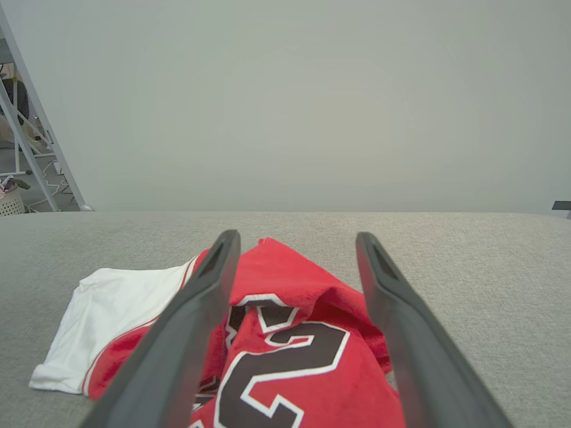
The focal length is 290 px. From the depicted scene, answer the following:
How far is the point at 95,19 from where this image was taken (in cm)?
55.6

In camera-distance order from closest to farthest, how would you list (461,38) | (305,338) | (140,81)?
(305,338) < (461,38) < (140,81)

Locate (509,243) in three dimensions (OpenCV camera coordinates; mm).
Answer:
(269, 35, 343)

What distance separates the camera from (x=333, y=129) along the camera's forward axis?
1.894ft

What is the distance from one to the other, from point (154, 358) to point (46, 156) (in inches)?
118.62

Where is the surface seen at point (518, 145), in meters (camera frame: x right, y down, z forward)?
(0.432, -0.126, 0.526)

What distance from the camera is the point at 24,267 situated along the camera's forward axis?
35.7cm

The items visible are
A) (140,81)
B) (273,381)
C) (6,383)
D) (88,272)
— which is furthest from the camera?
(140,81)

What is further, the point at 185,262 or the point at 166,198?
the point at 166,198

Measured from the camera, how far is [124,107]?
642mm

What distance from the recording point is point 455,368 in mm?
58

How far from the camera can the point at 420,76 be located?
0.50m

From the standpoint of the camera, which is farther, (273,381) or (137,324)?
(137,324)

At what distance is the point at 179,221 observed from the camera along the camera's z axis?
1.461 ft

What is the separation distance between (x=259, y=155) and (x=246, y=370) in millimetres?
538

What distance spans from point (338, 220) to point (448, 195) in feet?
1.04

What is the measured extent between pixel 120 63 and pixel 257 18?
307 millimetres

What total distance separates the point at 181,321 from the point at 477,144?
628mm

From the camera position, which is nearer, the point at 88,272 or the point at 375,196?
the point at 88,272

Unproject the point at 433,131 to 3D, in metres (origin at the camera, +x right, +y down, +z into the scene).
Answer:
(0.279, -0.156, 0.543)

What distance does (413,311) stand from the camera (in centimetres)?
7.2

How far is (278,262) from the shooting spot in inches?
9.26

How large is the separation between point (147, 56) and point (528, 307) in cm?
71.2
